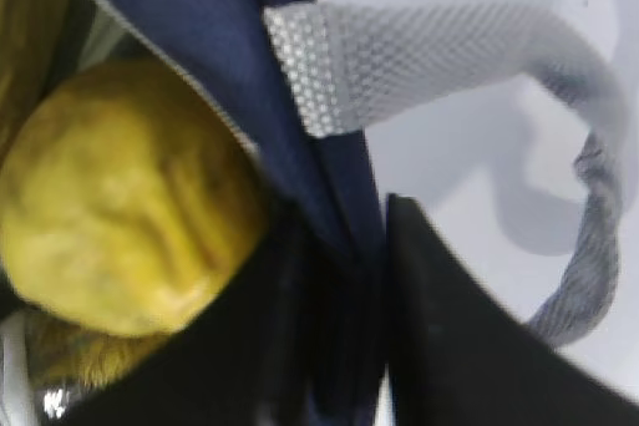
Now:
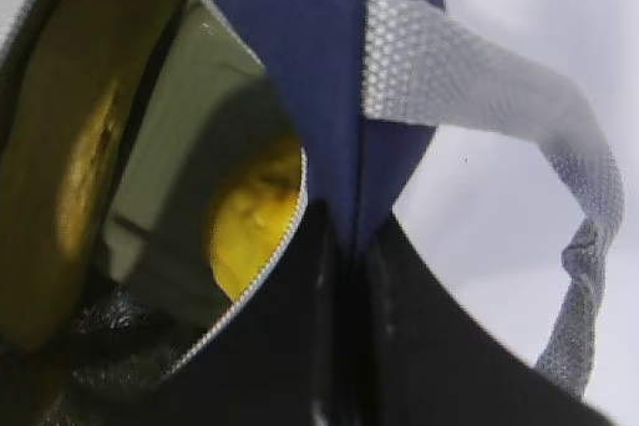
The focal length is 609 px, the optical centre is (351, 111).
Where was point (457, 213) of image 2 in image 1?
out of view
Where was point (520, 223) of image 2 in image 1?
out of view
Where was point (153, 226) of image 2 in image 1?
out of view
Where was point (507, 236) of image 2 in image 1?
out of view
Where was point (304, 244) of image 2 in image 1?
on the gripper
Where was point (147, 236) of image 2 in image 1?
out of view
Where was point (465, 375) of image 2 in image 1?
on the gripper
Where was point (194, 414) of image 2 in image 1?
on the gripper
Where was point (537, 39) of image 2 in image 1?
out of view
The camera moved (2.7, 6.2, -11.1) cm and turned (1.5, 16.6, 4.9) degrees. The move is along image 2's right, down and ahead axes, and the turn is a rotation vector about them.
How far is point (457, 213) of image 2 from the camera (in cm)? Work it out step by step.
Match in image 1: out of view, so can't triangulate
Depth ≈ 32.2 cm
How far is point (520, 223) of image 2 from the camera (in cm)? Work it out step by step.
Match in image 1: out of view, so can't triangulate
Depth ≈ 32.0 cm
